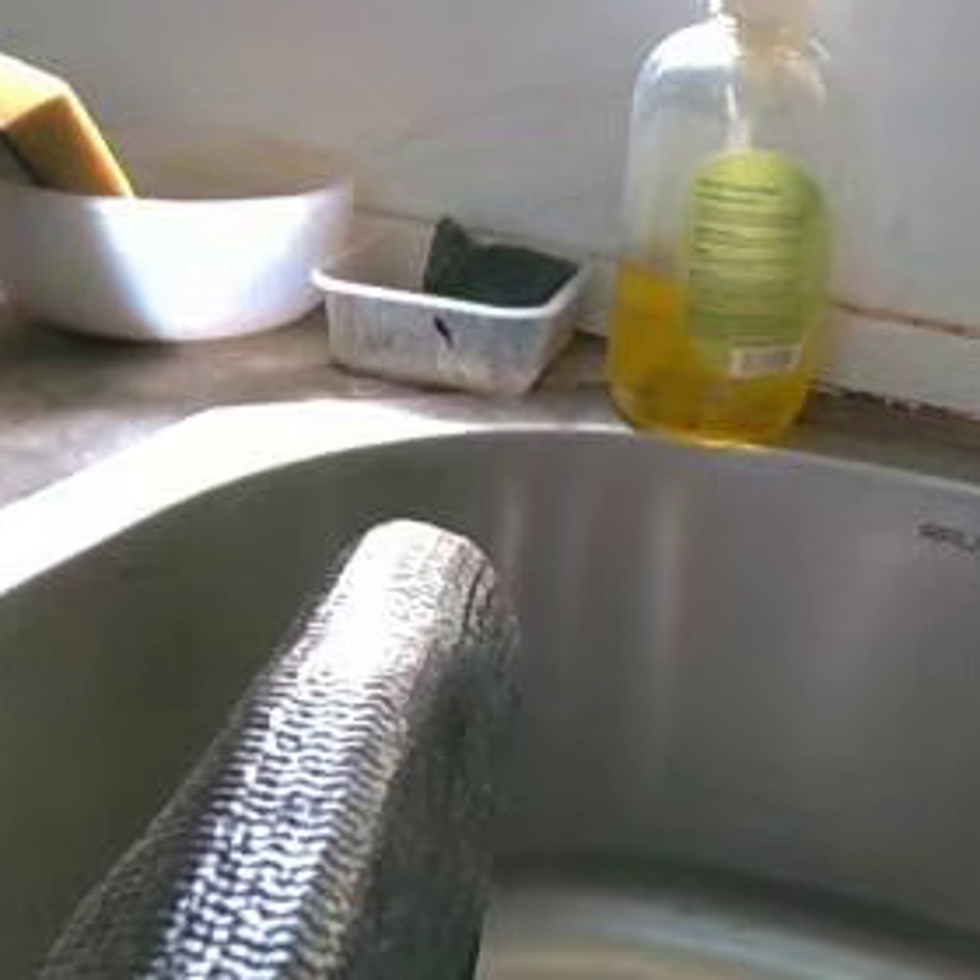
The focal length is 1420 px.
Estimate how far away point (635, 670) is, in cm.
47.8
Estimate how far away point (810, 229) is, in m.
0.44
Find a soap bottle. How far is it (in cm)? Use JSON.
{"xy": [733, 134], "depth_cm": 43.9}
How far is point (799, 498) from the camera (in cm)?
46.6
